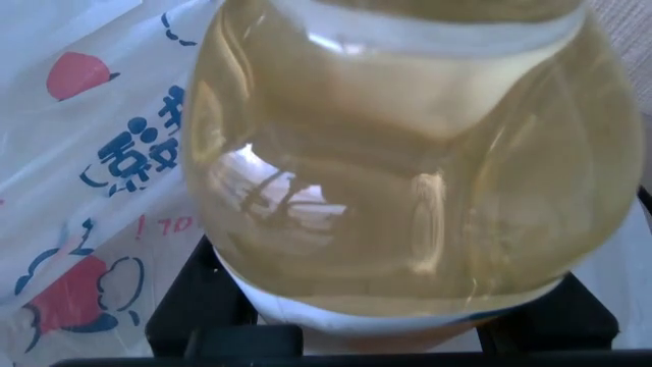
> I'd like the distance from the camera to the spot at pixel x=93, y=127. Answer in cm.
Roughly 15.3 cm
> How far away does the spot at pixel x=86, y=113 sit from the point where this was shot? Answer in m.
Roughly 0.152 m
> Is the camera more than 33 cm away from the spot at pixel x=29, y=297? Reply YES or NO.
NO
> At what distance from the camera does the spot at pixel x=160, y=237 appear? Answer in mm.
Roughly 168 mm
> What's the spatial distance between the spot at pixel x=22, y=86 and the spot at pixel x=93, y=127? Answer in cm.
Roughly 3.1 cm
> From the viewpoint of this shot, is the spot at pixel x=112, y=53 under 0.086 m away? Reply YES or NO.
NO
